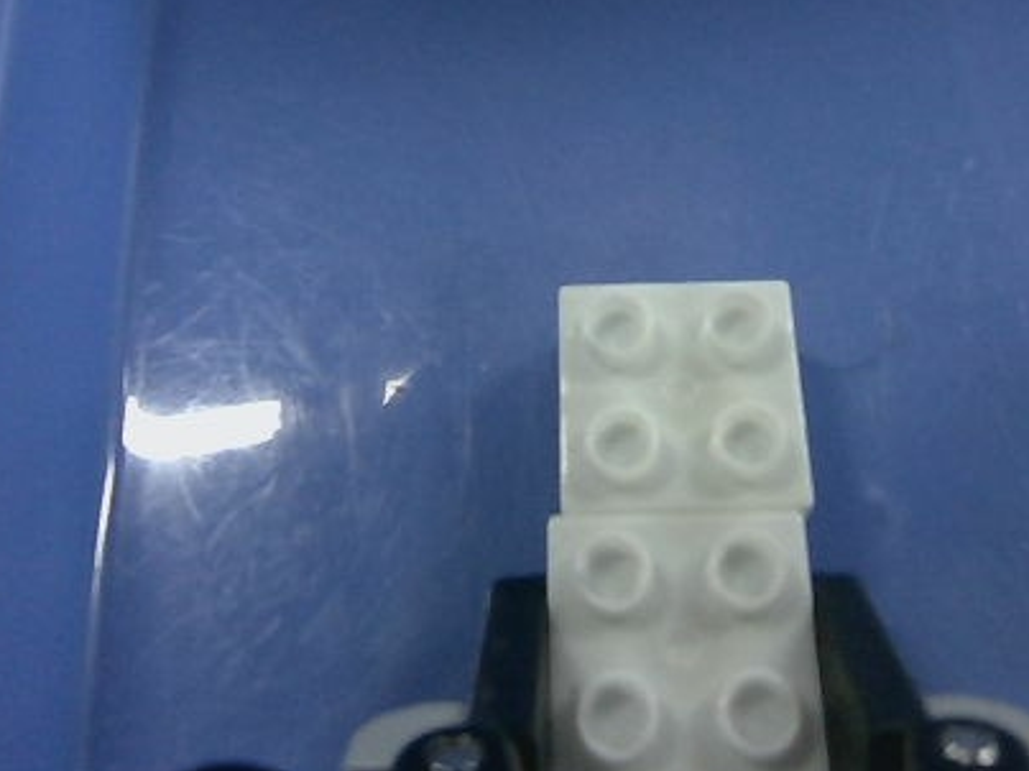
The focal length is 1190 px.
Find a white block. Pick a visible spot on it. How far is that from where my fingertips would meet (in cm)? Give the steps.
Where the fingertips would meet: pixel (677, 652), depth ≈ 16.0 cm
White block: pixel (683, 417), depth ≈ 15.5 cm
Forward = object depth - fingertip depth = 15.5 - 16.0 = -0.5 cm
Right of the fingertips ≈ 0.0 cm
Down from the fingertips ≈ -3.2 cm
Distance = sqrt(forward^2 + right^2 + down^2) = sqrt((-0.5)^2 + 0.0^2 + (-3.2)^2) = 3.2 cm
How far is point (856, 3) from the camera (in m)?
0.214
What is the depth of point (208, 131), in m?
0.203
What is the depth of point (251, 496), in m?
0.171
